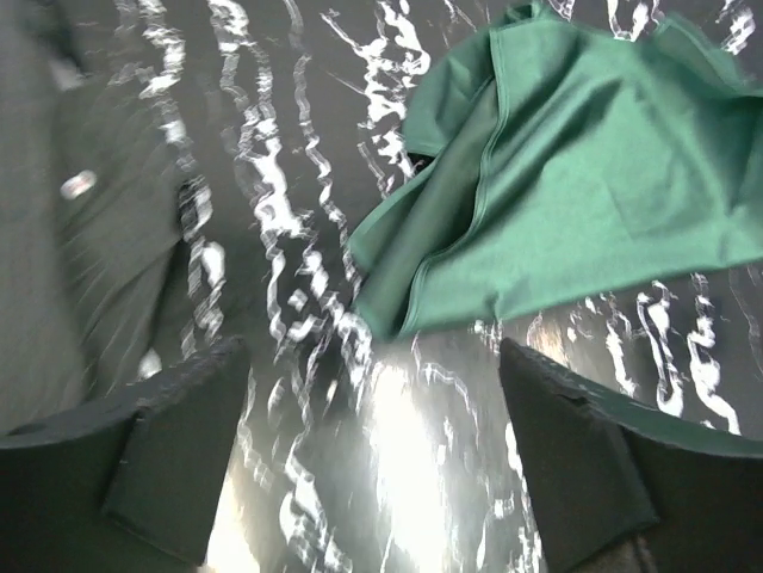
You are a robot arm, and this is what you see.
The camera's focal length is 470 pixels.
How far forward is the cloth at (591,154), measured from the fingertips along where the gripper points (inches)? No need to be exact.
10 inches in the pointing direction.

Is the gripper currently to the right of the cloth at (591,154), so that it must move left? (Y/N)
N

